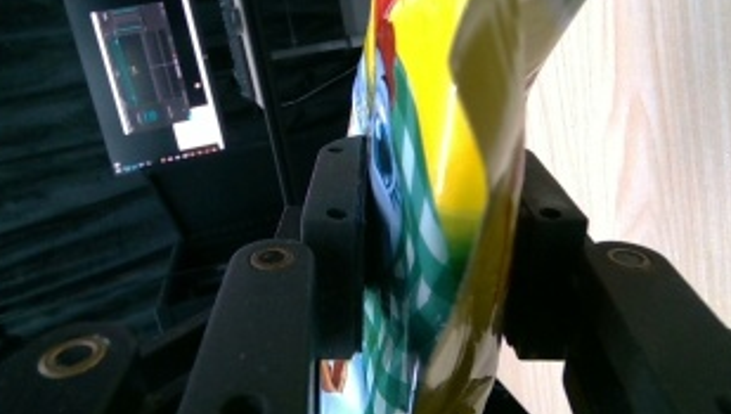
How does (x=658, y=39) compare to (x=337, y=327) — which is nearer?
(x=337, y=327)

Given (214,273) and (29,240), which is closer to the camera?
(214,273)

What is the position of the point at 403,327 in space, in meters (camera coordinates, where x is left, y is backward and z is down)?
(-0.006, -0.075, 0.017)

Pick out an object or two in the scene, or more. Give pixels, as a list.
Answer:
- bag (445, 76)

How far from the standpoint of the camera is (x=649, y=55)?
23.7 centimetres

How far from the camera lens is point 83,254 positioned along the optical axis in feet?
7.16

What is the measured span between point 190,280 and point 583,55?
1760 mm

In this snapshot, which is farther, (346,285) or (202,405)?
(346,285)

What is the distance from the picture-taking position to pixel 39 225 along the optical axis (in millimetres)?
2115

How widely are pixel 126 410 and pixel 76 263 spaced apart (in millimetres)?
2434

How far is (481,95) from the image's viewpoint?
6.0 cm

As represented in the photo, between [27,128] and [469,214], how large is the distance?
2.35 meters

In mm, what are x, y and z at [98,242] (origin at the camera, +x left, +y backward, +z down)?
(1101, -2179, 144)

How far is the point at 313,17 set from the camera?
1.97 m

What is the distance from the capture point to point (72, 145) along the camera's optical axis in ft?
6.72

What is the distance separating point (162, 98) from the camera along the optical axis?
169.0 cm

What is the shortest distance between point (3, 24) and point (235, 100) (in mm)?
914

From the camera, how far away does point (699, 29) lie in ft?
0.68
